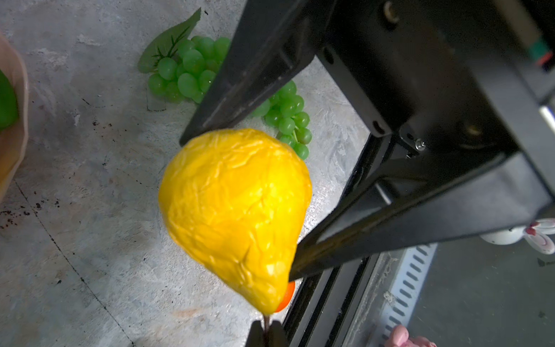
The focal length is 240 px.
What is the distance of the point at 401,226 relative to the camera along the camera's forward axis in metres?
0.075

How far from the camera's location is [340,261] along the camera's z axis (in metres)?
0.084

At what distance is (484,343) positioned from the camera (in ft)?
1.030

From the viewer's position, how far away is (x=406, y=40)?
2.97 inches

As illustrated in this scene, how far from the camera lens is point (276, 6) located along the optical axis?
2.80 inches

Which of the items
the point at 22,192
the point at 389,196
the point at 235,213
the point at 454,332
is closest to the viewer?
the point at 235,213

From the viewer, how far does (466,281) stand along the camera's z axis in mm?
322

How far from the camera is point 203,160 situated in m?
0.073

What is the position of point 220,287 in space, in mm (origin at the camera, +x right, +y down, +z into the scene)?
(-61, 113, 242)

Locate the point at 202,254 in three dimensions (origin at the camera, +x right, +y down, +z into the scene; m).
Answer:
(-0.024, 0.025, 0.074)

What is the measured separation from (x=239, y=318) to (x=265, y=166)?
22.6cm

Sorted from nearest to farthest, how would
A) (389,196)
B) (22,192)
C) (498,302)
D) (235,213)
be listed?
(235,213)
(389,196)
(22,192)
(498,302)

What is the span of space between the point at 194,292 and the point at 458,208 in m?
0.239

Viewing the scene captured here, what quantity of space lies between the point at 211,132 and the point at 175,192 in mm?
22

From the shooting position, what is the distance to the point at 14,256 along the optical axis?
0.650ft

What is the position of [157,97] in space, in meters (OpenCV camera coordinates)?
(-0.132, -0.076, 0.259)

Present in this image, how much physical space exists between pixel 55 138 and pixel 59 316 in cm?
15.9

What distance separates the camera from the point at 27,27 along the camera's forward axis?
236mm

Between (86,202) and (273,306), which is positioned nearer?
(273,306)

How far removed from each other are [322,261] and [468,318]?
0.357m

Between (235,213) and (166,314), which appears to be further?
(166,314)

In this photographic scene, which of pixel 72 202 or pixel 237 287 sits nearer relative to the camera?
pixel 237 287

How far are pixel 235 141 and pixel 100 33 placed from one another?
0.281m
